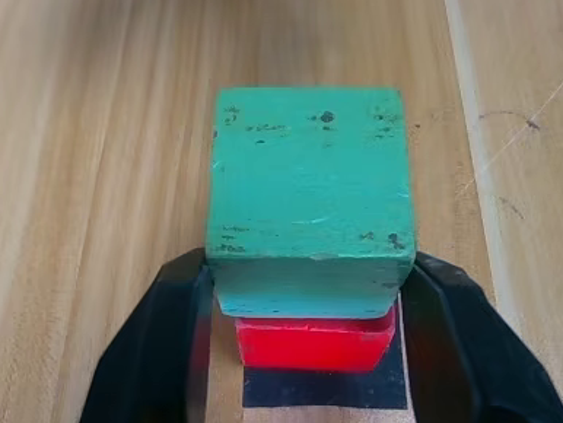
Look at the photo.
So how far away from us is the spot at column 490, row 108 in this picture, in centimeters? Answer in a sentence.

The spot at column 490, row 108 sits about 23 cm away.

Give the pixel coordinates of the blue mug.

The camera can't see the blue mug from here.

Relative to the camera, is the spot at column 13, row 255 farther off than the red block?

Yes.

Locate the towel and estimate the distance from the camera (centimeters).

I can't tell, because I don't see any towel.

